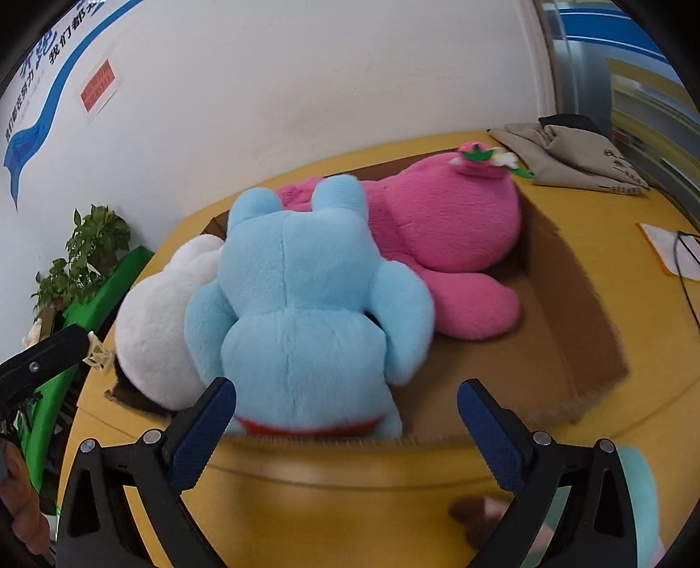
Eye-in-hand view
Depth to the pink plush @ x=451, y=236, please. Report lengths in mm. 205 mm
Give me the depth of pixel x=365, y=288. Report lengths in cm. 17.1 cm
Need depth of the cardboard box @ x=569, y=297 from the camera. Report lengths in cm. 15.3 cm
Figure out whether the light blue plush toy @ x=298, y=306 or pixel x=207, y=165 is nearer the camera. the light blue plush toy @ x=298, y=306
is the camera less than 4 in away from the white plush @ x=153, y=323 no
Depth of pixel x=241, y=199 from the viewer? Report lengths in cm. 20.1 cm
